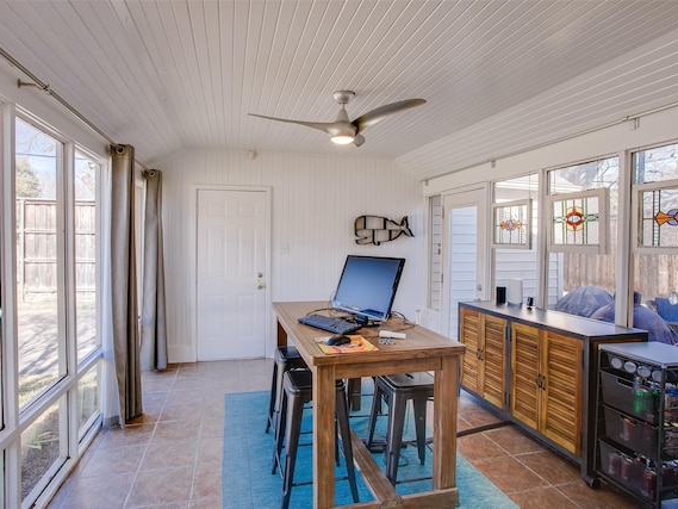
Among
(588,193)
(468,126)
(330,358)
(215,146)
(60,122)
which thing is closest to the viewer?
(330,358)

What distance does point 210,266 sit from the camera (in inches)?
189

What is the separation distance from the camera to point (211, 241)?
15.7ft

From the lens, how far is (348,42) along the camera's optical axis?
2197 mm

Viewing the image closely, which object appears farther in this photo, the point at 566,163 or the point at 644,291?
the point at 566,163

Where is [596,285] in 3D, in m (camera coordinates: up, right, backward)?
(-0.23, 1.89, -3.04)

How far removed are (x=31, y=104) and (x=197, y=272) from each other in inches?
114

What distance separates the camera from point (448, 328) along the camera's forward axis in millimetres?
4862

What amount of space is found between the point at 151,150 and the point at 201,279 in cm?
151

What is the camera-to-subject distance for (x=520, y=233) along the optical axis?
12.3ft

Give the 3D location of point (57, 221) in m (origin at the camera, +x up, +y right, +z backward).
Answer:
(0.20, -1.66, -2.43)

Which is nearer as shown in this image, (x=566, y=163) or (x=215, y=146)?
(x=566, y=163)

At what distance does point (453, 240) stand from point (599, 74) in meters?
2.53

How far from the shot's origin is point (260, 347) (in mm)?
4932

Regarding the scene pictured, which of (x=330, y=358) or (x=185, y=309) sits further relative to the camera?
(x=185, y=309)

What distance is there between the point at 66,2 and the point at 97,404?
2.76m

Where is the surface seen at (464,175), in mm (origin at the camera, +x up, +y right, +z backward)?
(857, 1363, -4506)

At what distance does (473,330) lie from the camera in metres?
3.48

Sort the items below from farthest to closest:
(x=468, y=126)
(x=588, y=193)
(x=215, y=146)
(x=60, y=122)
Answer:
(x=215, y=146) → (x=468, y=126) → (x=588, y=193) → (x=60, y=122)

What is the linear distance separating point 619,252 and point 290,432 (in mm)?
2429

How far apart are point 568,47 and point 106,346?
3541 mm

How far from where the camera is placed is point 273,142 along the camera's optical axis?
4421 mm

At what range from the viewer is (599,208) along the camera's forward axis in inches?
115
